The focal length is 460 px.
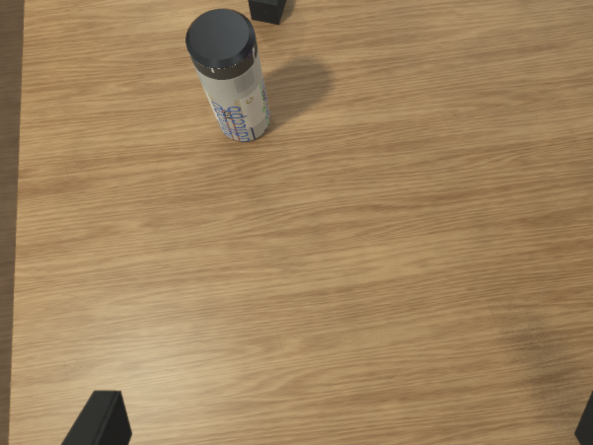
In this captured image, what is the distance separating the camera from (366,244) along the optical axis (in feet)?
1.44

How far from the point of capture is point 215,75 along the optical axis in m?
0.36

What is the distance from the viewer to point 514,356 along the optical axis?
0.41m

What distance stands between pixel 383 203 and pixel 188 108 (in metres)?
0.22

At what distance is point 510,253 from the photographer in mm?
431

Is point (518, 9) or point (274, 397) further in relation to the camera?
point (518, 9)

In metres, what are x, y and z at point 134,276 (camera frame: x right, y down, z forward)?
(-0.152, 0.051, 0.438)

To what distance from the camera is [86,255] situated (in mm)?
445

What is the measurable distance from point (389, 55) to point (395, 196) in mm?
159

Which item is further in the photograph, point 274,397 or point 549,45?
point 549,45

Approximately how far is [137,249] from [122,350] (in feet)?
0.31

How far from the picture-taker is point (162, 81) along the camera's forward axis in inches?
19.44

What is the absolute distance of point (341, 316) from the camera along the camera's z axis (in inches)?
16.58

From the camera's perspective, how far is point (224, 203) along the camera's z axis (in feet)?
1.49

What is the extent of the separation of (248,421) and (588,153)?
0.41 m

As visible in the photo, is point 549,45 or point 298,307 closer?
point 298,307

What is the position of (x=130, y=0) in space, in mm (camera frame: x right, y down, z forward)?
(-186, -249, 523)
